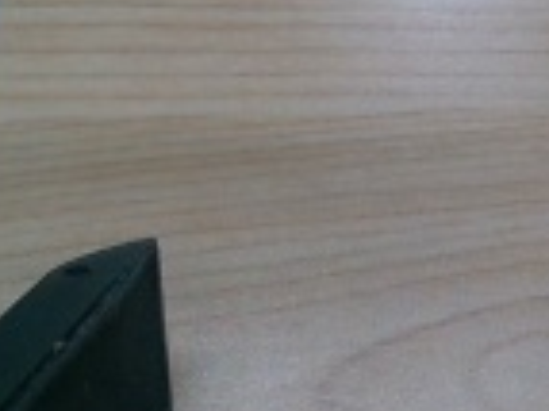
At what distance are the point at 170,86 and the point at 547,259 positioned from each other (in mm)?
66

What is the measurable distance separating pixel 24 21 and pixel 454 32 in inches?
2.87

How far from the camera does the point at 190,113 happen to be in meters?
0.14

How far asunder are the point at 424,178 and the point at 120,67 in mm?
52

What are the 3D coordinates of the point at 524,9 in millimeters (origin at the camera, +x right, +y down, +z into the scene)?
(46, -36, 151)

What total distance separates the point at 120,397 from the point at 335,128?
6.6cm

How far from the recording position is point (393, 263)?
119 millimetres

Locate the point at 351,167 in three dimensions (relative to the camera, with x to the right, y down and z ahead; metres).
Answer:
(0.012, -0.006, 0.129)

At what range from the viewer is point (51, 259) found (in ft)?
0.39

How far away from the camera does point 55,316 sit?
7.8cm

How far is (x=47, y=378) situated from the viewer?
70mm

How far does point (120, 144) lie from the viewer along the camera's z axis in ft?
0.43

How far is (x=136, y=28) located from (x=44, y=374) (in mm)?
87

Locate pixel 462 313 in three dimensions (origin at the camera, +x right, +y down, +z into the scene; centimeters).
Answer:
(2.7, 1.5, 11.4)

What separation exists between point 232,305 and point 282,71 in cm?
4.5

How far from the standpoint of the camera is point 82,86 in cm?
13.8

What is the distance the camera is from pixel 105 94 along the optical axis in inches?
5.42

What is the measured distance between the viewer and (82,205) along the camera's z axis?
12.5 cm
